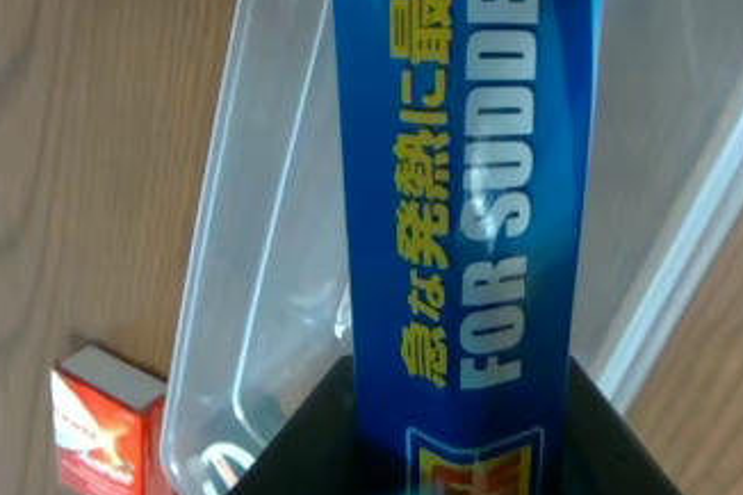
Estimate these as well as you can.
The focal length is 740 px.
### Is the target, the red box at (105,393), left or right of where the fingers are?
left

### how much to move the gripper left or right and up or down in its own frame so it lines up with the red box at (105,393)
left 19.2 centimetres and down 21.9 centimetres

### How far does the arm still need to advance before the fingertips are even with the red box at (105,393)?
23.5 centimetres

